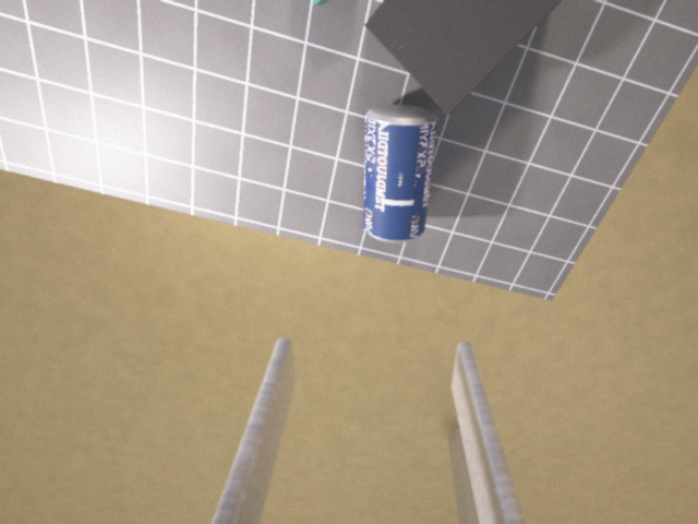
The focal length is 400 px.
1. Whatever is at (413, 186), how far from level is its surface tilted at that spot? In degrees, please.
27
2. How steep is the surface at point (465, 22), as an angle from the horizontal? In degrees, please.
0
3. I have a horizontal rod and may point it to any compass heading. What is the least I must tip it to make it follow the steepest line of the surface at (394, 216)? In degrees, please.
3
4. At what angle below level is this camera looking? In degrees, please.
58
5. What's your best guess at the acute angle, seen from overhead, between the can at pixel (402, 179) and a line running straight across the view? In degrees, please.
90
